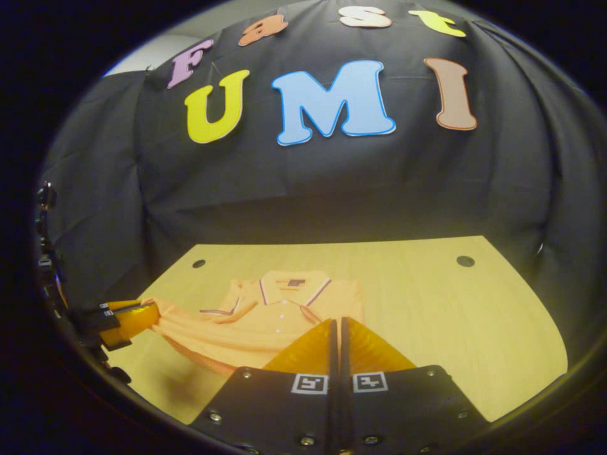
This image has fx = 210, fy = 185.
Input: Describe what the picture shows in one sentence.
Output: A fisheye view shows a black gripper with orange fingertips in front of an orange collared shirt on a light wood-look table, with another gripper at the left holding the shirt and colorful letters on a black cloth backdrop.
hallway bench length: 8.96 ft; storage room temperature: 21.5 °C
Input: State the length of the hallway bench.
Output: The hallway bench is 8.96 ft long.
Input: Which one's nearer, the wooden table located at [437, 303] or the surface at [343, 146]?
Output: wooden table located at [437, 303]
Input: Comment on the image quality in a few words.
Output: Slightly soft, with fisheye distortion and dark corners.
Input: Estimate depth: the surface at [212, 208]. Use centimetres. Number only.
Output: 68.0
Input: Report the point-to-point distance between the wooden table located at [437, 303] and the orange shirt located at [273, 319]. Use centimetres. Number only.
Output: 32.8
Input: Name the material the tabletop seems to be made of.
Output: Light wood or wood laminate.
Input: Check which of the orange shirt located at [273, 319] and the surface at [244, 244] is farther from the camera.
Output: surface at [244, 244]
